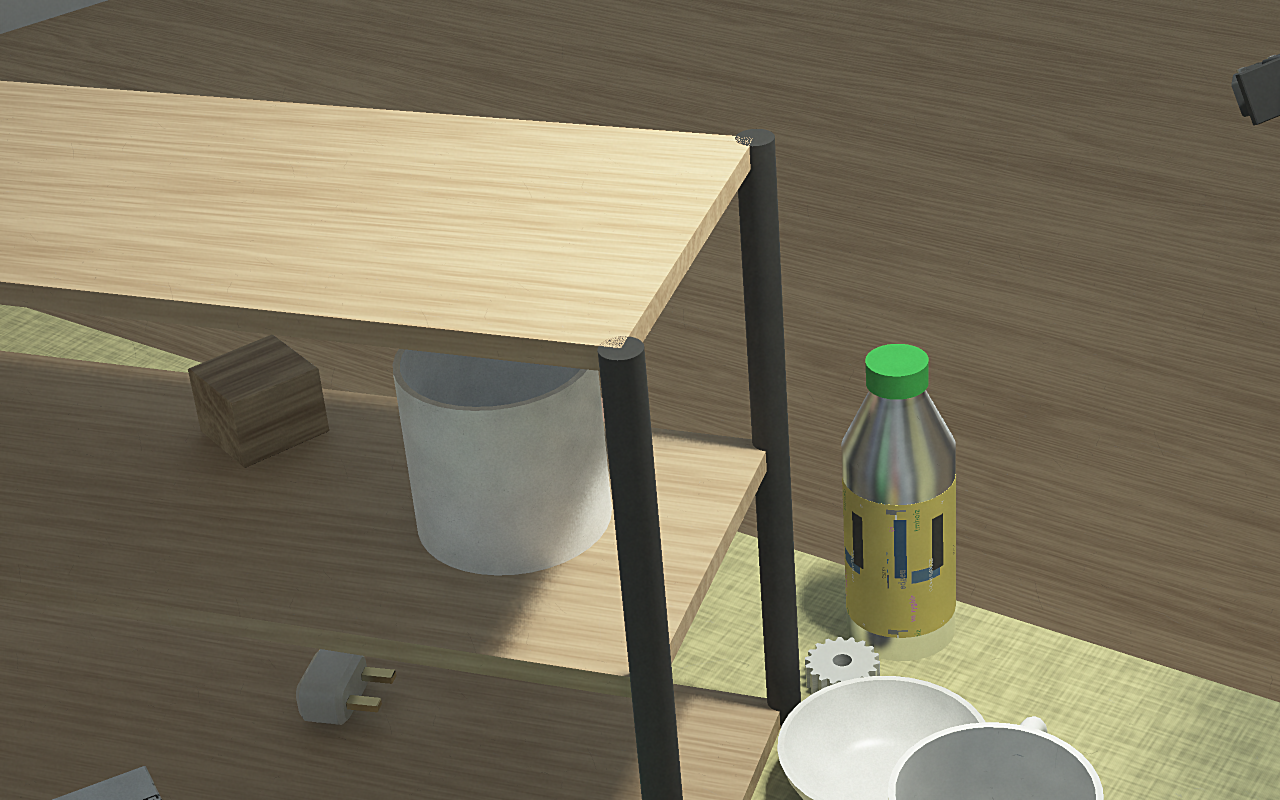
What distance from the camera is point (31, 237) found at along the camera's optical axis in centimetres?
90.6

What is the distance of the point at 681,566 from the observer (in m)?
0.940

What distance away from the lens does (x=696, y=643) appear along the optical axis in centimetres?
115.6

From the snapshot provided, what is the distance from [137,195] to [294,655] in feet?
1.027

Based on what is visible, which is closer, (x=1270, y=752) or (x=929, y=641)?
(x=1270, y=752)

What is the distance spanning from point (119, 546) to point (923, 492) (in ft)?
1.240

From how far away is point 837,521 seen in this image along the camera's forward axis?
230.4 centimetres

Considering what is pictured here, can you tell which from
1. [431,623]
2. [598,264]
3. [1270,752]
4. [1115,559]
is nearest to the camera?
[598,264]

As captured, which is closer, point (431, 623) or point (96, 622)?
point (431, 623)

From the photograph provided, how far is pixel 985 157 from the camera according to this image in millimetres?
2983

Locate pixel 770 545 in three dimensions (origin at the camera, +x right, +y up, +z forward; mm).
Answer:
(60, -67, 1036)

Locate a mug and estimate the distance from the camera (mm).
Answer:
(503, 460), 913 mm

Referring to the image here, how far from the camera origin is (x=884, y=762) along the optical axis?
41.82 inches

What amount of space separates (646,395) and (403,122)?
232 millimetres

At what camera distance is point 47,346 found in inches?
57.91

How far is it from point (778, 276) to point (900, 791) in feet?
0.735

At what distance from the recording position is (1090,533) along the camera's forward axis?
7.396ft

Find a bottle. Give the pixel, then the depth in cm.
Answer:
(899, 512), 108.3 cm

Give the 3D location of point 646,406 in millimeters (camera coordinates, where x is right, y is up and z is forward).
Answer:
(2, -2, 806)
